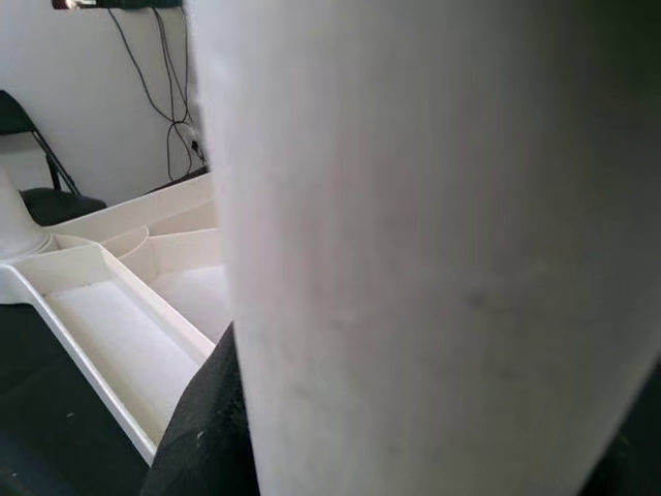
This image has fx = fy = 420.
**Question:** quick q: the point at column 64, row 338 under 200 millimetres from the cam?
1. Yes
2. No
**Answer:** 2

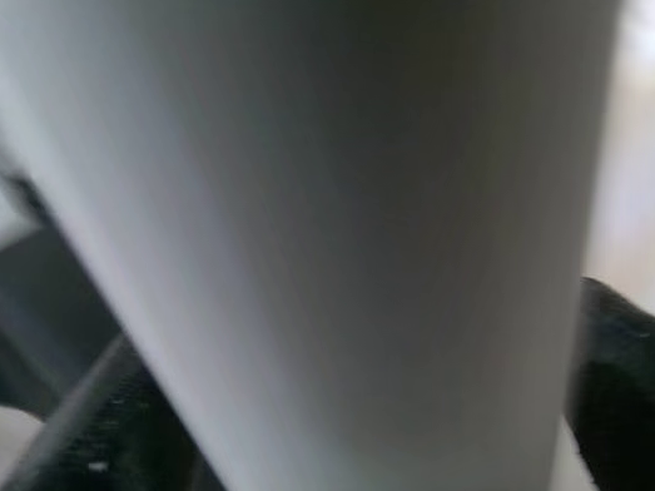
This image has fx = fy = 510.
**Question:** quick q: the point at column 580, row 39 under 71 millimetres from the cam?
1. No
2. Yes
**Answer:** 2

